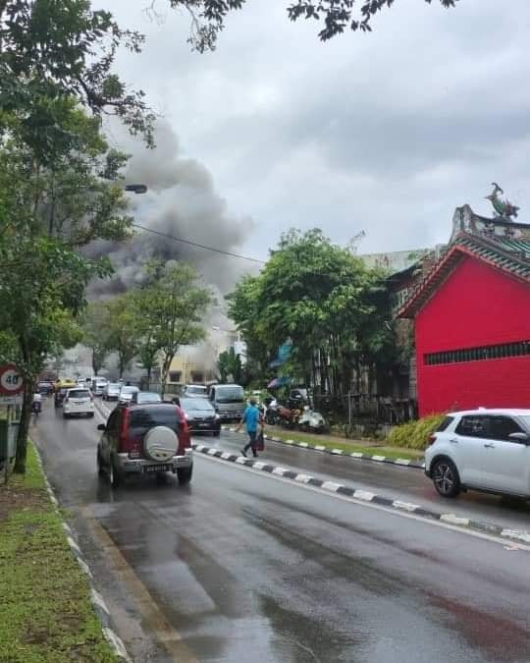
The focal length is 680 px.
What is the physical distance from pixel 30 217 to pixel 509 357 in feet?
45.4

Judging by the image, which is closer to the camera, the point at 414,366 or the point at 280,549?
the point at 280,549

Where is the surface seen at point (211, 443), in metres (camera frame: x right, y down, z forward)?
(-1.83, 3.83, 23.42)

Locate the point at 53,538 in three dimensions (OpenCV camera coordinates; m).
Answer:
(-2.54, 2.49, 8.21)

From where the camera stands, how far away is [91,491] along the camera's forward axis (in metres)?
13.2

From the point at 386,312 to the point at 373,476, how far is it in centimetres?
1506

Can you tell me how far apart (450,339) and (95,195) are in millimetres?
11519

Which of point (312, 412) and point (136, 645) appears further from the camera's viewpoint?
point (312, 412)

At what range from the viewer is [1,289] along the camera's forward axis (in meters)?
8.64

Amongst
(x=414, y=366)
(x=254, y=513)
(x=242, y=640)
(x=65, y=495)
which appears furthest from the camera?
(x=414, y=366)

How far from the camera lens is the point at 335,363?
2975cm

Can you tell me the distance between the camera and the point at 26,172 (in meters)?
16.8

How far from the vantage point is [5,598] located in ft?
19.2

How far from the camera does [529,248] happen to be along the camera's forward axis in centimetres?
2127

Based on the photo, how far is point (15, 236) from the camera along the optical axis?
955cm

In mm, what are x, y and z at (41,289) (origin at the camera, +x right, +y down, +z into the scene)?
(-3042, -575, 9320)

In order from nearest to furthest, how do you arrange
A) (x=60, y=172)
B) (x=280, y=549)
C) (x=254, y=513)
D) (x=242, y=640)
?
(x=242, y=640)
(x=280, y=549)
(x=254, y=513)
(x=60, y=172)

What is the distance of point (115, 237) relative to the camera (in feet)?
62.8

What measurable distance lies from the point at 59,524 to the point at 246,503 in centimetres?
318

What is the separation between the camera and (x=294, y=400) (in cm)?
3177

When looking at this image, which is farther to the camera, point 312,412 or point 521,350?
point 312,412

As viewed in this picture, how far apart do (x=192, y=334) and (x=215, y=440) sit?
3263cm

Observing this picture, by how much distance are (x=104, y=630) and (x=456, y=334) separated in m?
17.7
